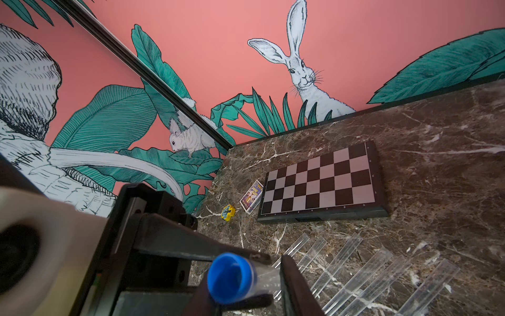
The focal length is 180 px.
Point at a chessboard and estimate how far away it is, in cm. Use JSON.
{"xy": [330, 187], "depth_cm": 36.8}
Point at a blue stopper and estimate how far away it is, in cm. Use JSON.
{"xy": [230, 273], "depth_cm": 7.5}
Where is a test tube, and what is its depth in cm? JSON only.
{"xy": [446, 270], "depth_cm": 22.3}
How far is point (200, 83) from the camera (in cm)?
66.8
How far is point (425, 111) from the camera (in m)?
0.348
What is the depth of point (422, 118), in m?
0.345
